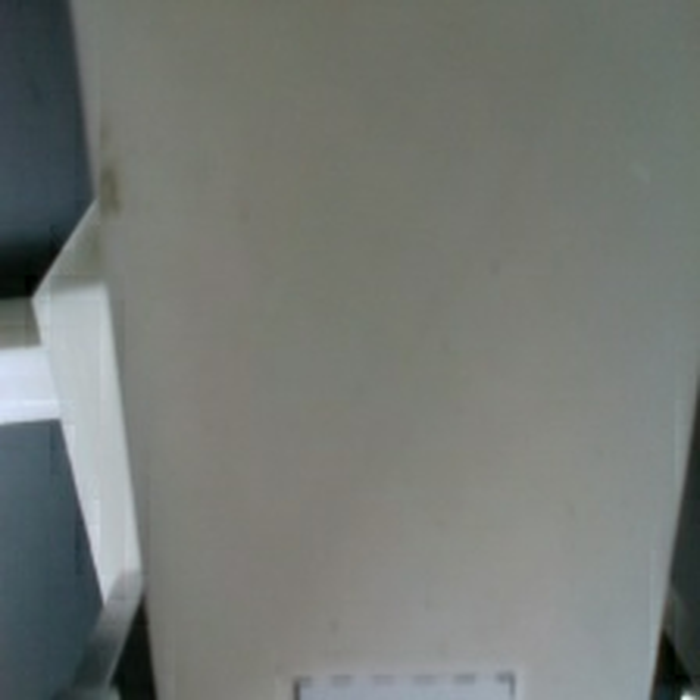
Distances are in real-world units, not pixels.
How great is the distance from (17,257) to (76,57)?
60 millimetres

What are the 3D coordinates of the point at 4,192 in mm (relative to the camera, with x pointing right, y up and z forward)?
(-151, 37, 212)

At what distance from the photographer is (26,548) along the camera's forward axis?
0.256 meters

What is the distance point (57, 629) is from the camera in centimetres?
27.0

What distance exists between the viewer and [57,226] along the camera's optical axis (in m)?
0.217

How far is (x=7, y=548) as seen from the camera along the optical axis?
25.6 cm

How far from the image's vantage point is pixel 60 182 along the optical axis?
213 mm

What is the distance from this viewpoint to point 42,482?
247 millimetres

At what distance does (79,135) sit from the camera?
209 millimetres

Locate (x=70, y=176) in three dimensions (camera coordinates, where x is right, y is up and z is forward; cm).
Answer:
(-12.2, 4.1, 21.3)

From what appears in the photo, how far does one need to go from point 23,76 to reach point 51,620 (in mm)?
163

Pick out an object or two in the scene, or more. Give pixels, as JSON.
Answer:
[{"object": "plain white panel", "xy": [407, 345]}]

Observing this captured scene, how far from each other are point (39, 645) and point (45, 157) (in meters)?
0.157

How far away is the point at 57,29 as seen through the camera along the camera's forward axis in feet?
0.649
